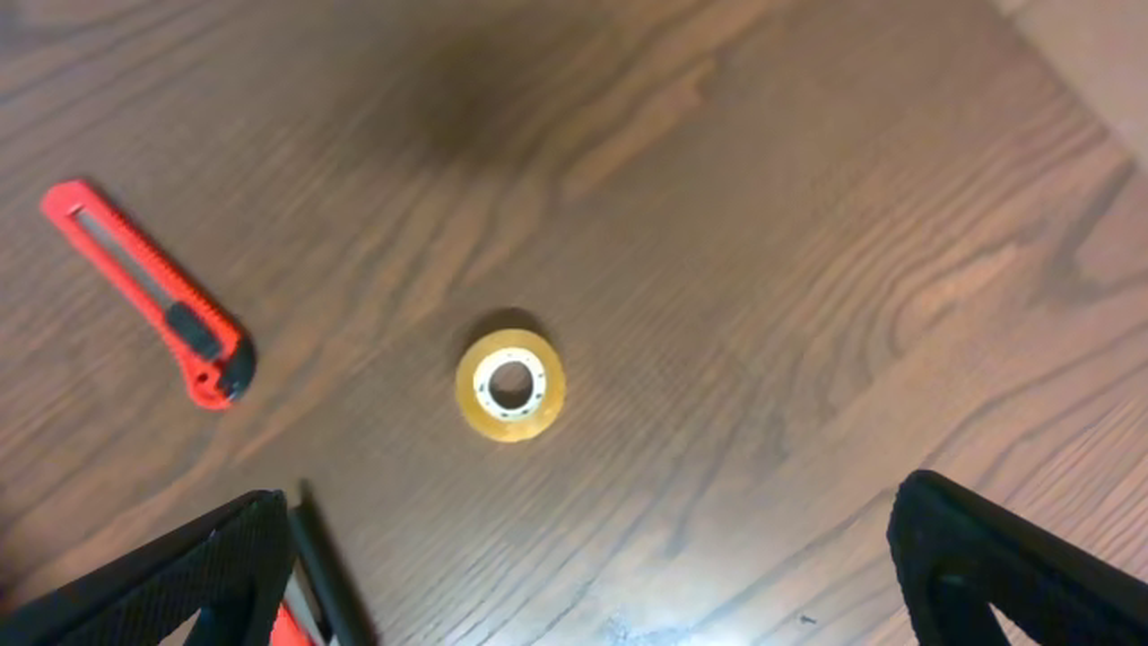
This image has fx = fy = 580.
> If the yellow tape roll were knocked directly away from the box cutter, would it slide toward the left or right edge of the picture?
right
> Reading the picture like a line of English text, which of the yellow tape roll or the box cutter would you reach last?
the yellow tape roll
